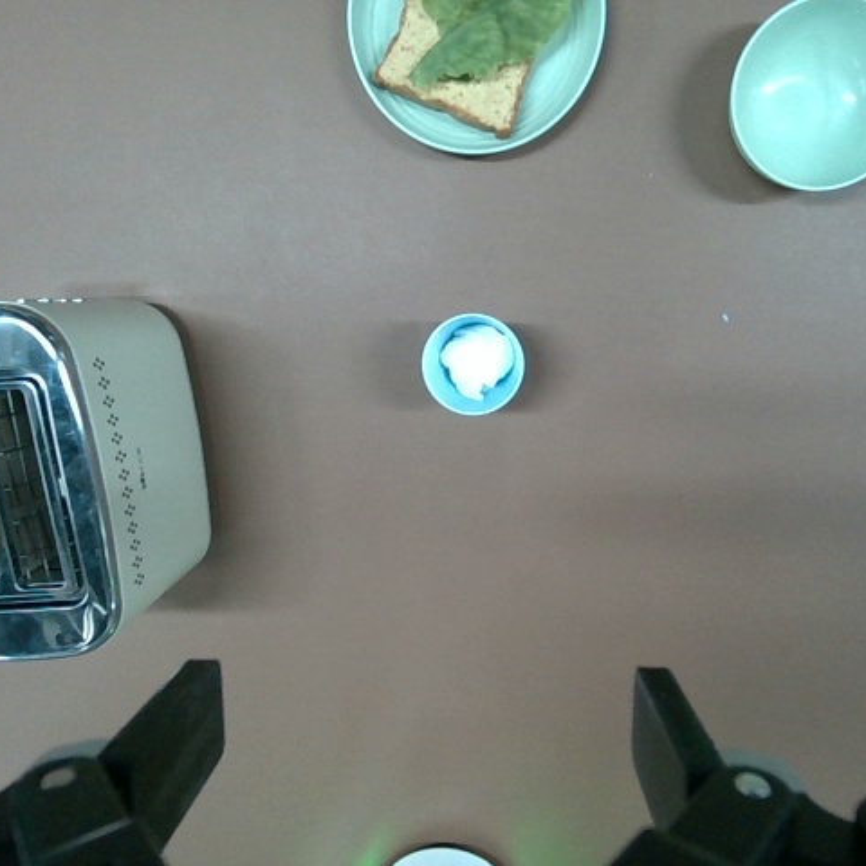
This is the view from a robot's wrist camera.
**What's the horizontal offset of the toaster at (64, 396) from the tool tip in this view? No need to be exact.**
Left 26 centimetres.

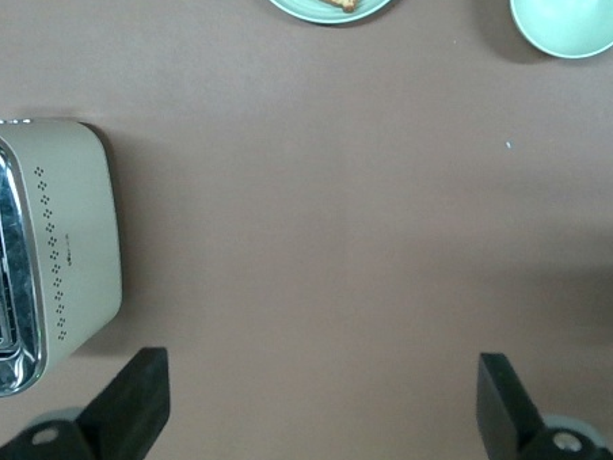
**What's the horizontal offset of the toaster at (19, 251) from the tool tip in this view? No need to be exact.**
Left 29 centimetres.

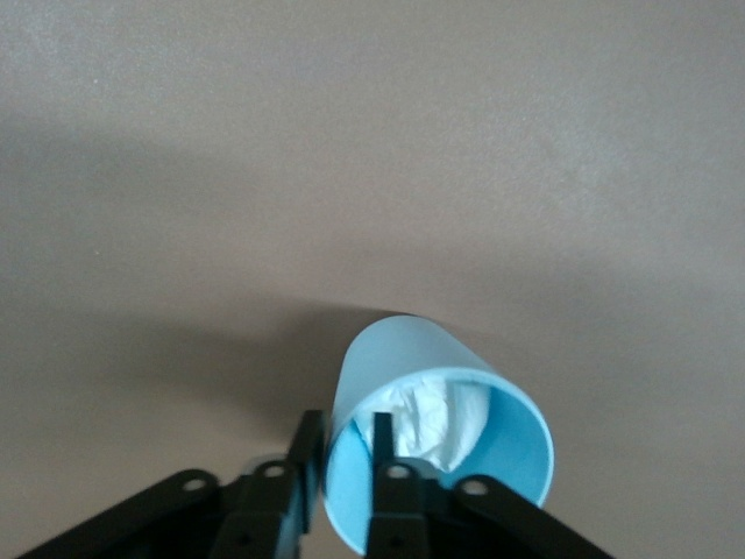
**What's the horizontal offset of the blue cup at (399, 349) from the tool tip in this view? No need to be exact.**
Right 2 centimetres.

